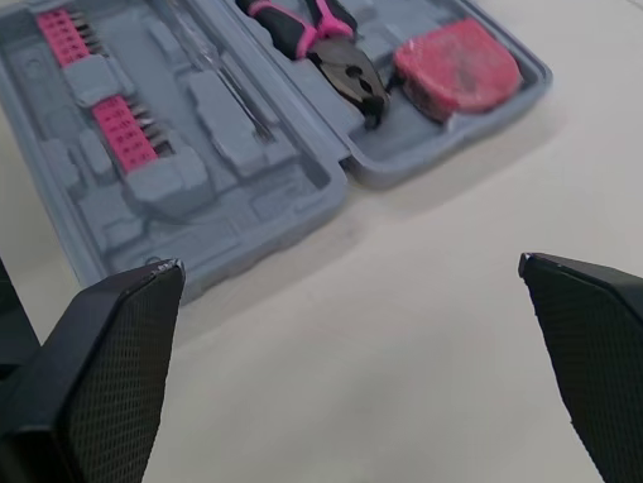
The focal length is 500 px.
Can you tell how far pixel x=379, y=190 is from the camera?
Close to 24.5 cm.

Can you tell how far pixel x=326, y=204 is from the camera?
Close to 21.5 cm.

Can you tell how far pixel x=54, y=282 is from the camera?
Close to 21.3 cm.

Can you tell how far pixel x=263, y=253 is from the camera?
Close to 21.4 cm.

Can you tell how far pixel x=373, y=24 is from the camera?
Close to 28.0 cm.

Can you tell how far pixel x=473, y=224 is from the camera?
Close to 23.9 cm.

